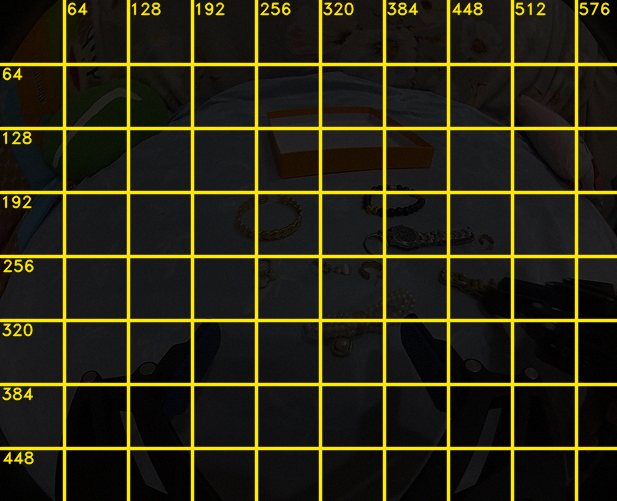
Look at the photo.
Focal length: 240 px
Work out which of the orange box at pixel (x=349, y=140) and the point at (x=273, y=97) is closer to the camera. orange box at pixel (x=349, y=140)
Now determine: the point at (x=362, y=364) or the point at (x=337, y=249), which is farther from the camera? point at (x=337, y=249)
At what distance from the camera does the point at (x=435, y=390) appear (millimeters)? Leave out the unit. 70
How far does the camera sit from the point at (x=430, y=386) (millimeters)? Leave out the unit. 74
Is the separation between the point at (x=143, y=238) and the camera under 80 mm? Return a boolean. false
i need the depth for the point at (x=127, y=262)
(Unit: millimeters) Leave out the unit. 176
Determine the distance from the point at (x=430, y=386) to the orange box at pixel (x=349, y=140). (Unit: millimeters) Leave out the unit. 350
